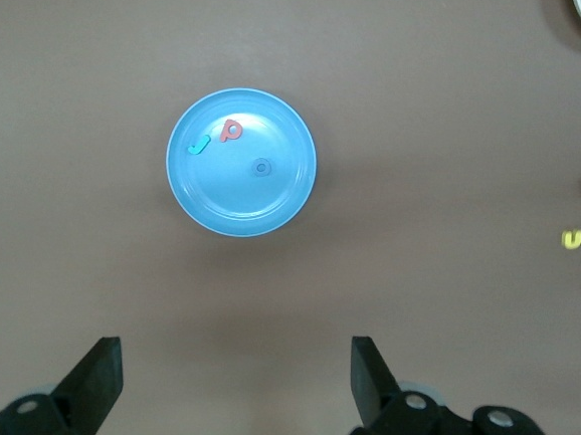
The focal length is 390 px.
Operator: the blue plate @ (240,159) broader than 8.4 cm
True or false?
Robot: true
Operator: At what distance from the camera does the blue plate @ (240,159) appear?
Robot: 528 mm
